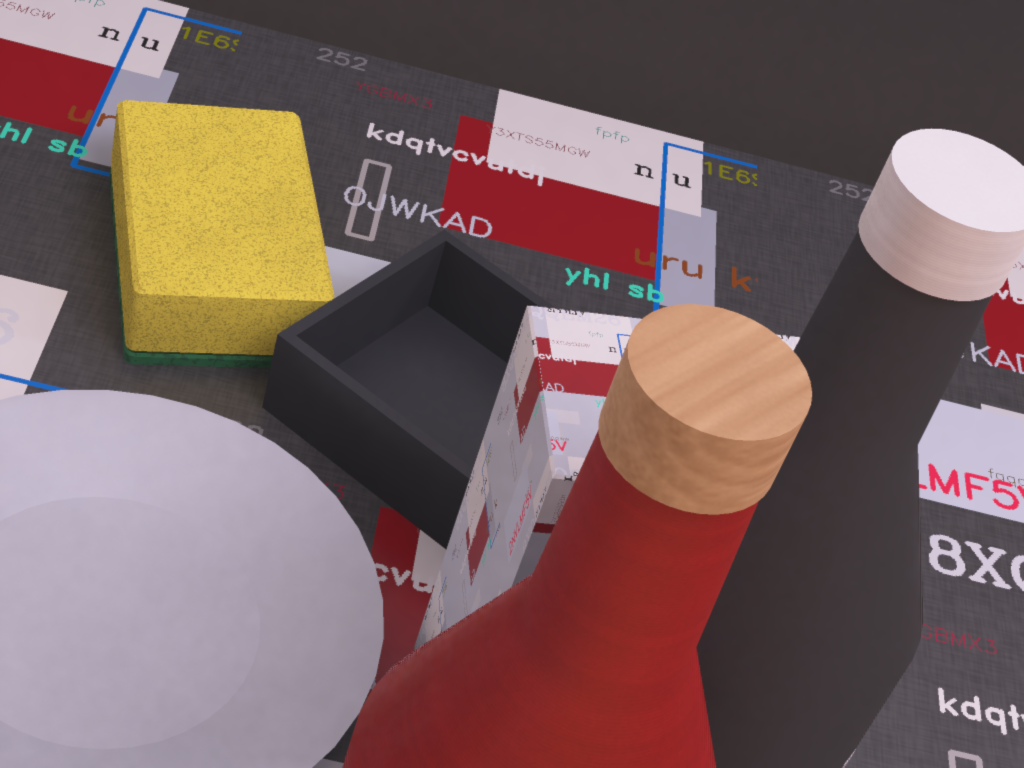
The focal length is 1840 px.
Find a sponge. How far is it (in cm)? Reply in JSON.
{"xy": [212, 233], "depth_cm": 68.2}
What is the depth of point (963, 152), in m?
0.35
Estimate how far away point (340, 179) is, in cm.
78.5
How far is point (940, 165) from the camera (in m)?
0.34
